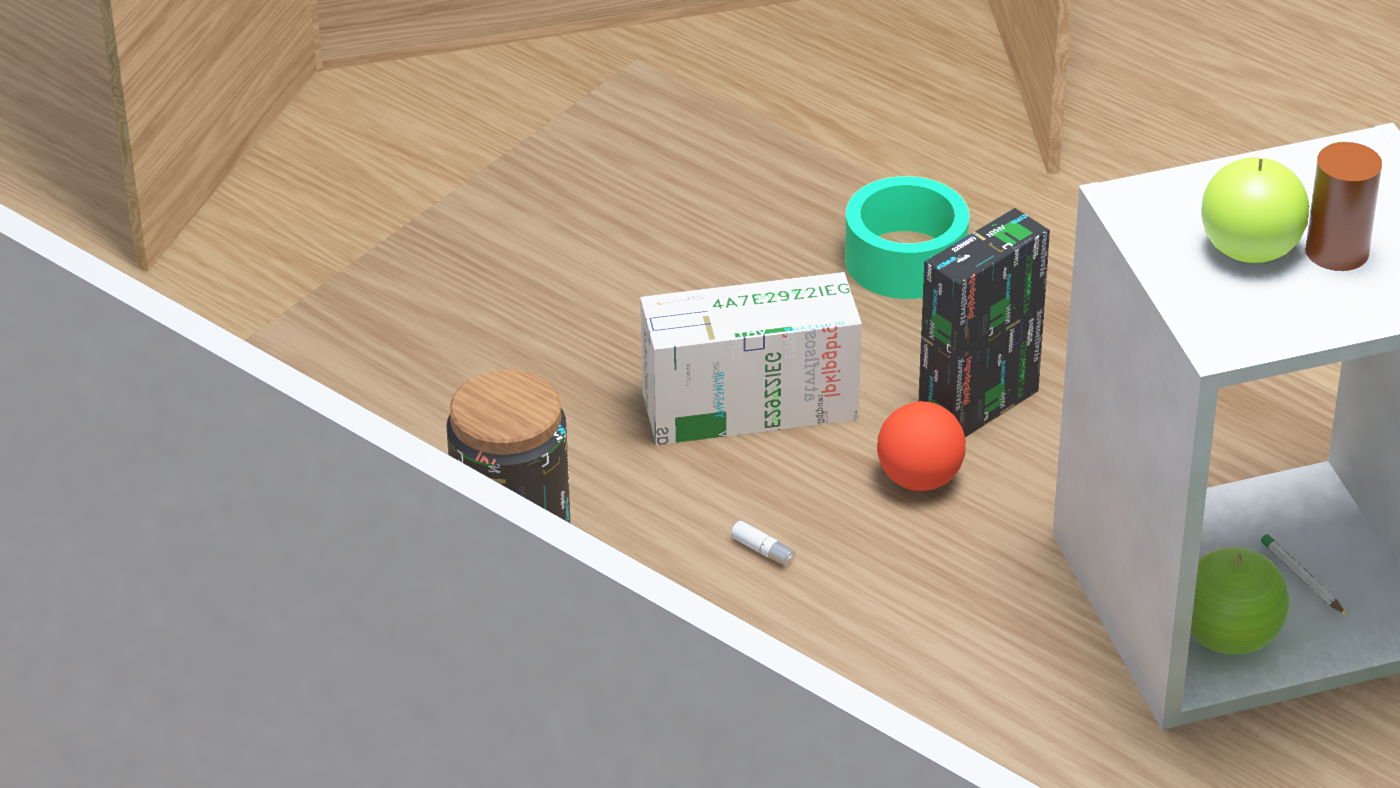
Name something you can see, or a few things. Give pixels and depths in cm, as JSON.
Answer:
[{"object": "box", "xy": [984, 320], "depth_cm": 271.0}, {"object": "pencil", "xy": [1301, 573], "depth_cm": 263.1}]

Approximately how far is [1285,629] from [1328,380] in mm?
1290

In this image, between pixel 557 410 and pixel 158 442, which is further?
pixel 557 410

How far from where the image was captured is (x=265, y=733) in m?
2.481

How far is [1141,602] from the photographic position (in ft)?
8.297

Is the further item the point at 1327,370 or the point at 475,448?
the point at 1327,370

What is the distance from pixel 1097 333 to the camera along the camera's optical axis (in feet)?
8.215

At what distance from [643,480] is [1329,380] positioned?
1.319 m

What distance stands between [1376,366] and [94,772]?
986mm

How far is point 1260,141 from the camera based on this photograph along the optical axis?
164.06 inches

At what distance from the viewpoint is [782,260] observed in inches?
115.75

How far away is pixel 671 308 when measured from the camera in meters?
2.742

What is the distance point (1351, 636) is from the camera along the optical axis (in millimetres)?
2591

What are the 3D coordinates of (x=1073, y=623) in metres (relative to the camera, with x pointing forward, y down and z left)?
(2.622, 0.166, -0.270)

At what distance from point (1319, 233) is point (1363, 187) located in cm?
5.0

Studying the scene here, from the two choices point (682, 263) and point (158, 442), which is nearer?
point (158, 442)

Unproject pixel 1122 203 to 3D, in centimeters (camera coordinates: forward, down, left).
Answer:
(246.4, -13.0, -28.7)

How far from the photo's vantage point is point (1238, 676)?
8.406 feet
